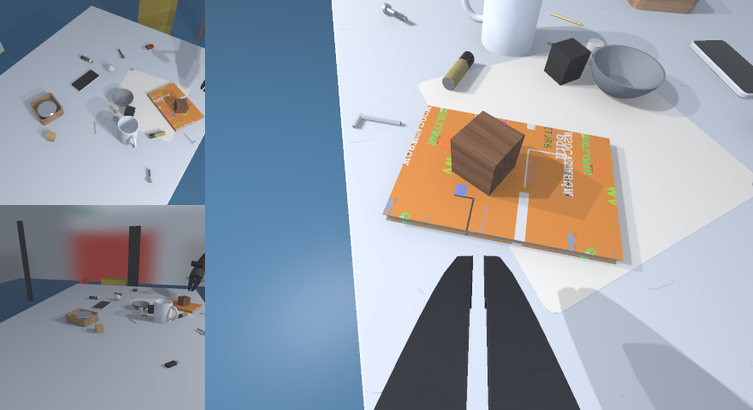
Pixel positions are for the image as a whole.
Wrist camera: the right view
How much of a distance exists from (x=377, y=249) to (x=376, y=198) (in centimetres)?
5.2

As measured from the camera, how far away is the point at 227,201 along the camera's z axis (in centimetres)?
107.1

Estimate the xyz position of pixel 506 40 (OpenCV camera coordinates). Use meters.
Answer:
(0.040, -0.235, 0.347)

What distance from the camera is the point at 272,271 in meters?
0.947

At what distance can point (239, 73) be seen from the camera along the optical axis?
146.7cm

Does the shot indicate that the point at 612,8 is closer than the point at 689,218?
No

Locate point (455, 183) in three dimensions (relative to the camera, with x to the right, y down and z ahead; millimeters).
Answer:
(-23, -21, 237)

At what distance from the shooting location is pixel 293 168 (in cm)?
117.4

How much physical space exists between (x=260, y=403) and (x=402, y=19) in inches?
44.77

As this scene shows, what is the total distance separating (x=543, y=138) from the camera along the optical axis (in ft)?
0.898

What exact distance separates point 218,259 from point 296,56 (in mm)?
1355

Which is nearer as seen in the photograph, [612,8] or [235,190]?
[612,8]

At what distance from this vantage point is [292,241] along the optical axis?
1.005 metres

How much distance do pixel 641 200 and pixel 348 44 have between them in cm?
43.8

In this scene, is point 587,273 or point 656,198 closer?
point 587,273

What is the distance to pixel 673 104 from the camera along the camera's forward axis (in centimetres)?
34.1

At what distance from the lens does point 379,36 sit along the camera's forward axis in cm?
36.7

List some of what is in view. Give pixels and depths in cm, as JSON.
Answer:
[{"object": "book", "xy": [527, 202], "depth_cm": 23.3}, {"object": "cube", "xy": [485, 151], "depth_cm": 19.9}, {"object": "hex key", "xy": [375, 119], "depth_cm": 28.1}, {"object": "cap", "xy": [592, 47], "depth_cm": 34.8}, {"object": "mug", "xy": [507, 25], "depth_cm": 33.0}, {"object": "bowl", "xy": [625, 71], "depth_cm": 35.4}]
